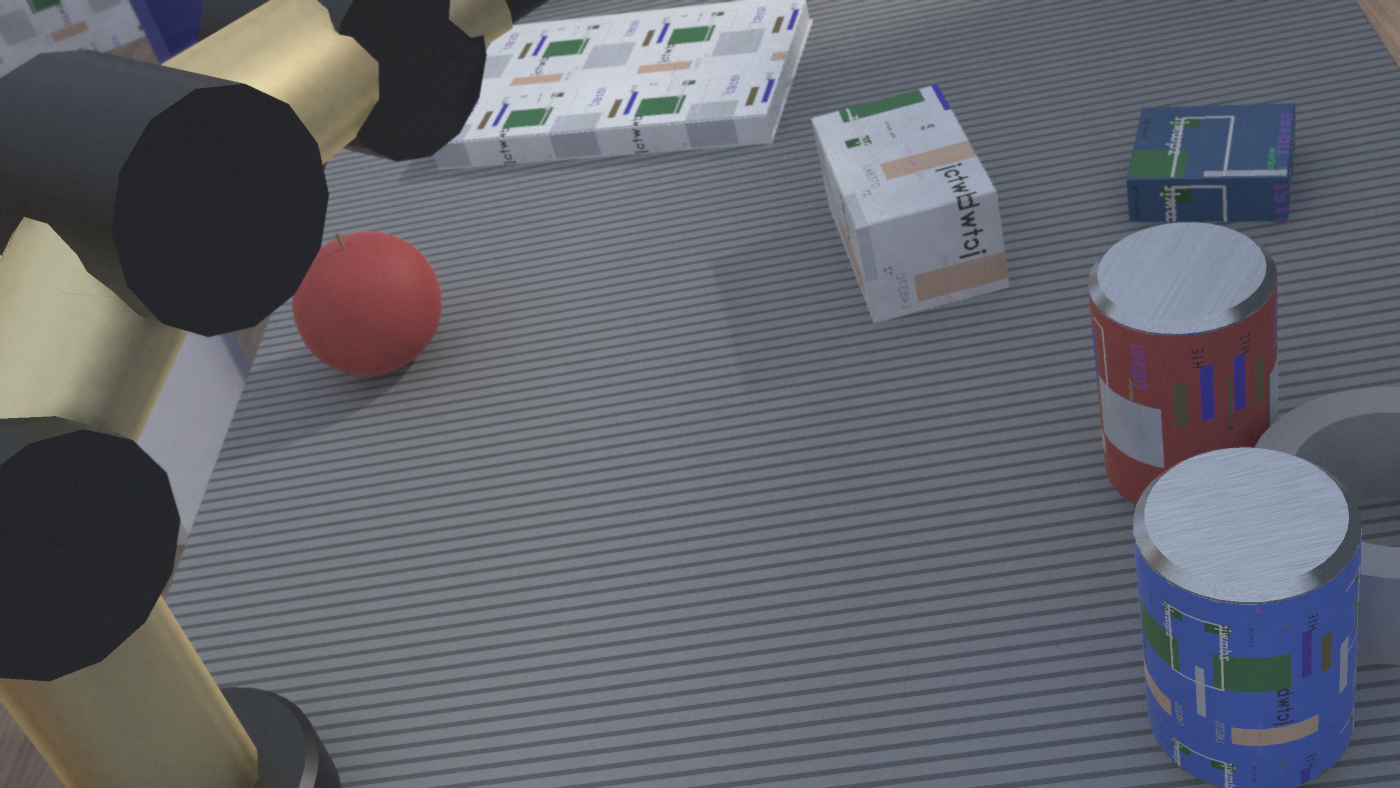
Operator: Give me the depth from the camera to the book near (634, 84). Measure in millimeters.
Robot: 1085mm
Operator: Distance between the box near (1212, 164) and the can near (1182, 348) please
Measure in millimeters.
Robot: 248mm
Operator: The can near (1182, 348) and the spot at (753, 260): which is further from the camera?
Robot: the spot at (753, 260)
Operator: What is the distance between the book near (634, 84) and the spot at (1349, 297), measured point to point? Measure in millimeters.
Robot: 489mm
